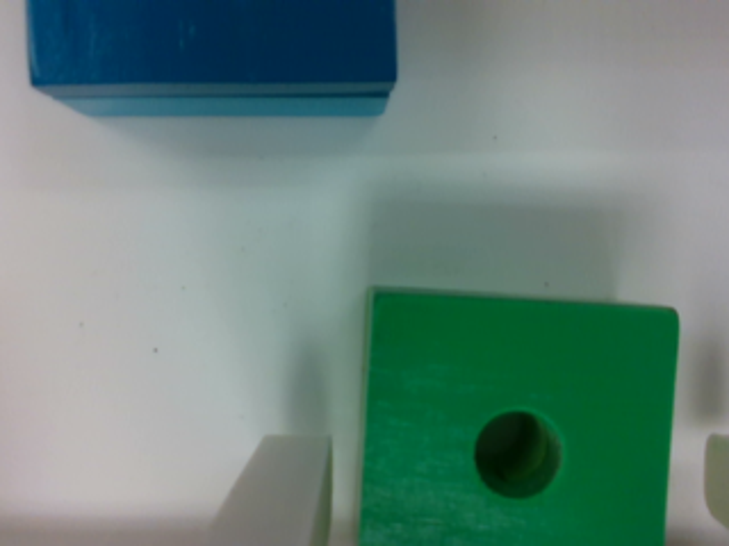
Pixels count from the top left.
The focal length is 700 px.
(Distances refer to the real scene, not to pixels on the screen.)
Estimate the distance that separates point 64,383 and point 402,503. Roughly 8.2cm.
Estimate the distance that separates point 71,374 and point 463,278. Roughly 9.2cm.
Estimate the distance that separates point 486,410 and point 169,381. Roughly 7.3cm.
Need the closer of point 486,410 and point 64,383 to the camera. Point 486,410.
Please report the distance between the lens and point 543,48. Roughly 16.3cm.
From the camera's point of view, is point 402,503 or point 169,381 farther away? Point 169,381.
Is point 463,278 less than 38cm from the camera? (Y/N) Y.
